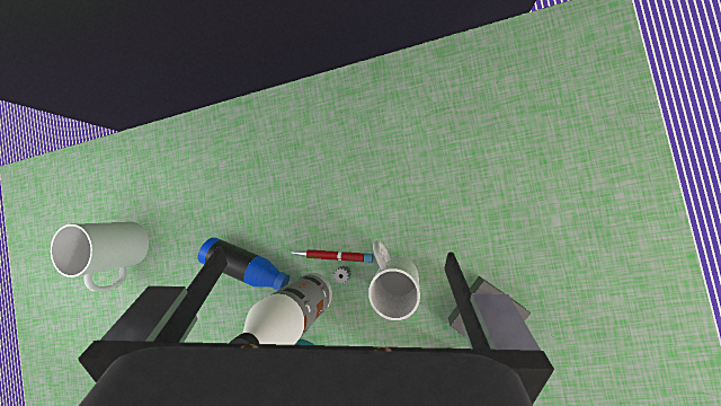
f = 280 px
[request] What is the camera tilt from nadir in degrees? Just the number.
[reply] 11
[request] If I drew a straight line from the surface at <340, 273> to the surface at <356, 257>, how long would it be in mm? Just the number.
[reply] 35
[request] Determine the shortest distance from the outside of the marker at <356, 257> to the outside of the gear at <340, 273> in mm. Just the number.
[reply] 9
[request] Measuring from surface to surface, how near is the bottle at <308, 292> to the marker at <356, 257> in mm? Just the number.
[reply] 26
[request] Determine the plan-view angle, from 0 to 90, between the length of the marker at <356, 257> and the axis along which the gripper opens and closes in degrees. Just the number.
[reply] 1
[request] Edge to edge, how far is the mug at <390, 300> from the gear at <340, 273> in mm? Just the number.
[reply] 44
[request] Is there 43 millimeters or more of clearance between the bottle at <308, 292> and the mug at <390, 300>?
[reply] yes
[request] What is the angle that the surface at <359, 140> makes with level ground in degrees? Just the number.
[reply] 0
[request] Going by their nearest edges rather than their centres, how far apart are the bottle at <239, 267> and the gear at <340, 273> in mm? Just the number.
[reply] 77
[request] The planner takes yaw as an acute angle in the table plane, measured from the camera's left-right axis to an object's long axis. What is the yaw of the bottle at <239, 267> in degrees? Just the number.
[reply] 20
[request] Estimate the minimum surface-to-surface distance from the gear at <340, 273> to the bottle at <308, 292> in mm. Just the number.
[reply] 19
